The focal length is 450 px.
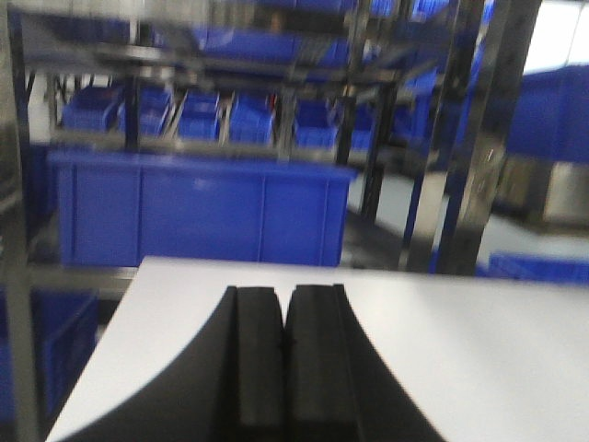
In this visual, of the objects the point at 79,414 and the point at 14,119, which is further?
the point at 14,119

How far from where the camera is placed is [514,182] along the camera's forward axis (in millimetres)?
705

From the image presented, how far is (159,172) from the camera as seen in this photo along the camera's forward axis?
682 millimetres

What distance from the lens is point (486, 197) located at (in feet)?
2.458

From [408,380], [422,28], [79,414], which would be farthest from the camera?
[422,28]

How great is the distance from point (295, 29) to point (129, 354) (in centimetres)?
45.6

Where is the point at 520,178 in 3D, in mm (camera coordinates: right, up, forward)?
(358, 35, 691)

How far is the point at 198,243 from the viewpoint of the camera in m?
0.708

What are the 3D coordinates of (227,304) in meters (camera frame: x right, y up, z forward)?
(-0.012, -0.023, 0.103)

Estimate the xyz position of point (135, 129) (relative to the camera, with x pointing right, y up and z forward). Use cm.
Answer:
(-44.0, 21.5, 136.7)

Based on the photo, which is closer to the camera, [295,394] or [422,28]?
[295,394]

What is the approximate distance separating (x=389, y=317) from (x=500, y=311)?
0.504 ft

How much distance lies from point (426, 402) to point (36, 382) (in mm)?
680

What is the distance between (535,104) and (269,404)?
877mm

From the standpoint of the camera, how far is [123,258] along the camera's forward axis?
705 millimetres

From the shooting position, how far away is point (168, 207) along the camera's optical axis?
69.4 cm

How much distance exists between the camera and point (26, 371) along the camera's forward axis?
0.775 meters

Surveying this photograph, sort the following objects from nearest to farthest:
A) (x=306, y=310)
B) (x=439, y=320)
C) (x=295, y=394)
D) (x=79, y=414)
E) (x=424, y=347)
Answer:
(x=295, y=394), (x=306, y=310), (x=79, y=414), (x=424, y=347), (x=439, y=320)

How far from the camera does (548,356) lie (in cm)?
49.7

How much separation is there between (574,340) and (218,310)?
0.577 metres

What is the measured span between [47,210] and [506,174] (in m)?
0.760

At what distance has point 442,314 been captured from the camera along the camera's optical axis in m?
0.562
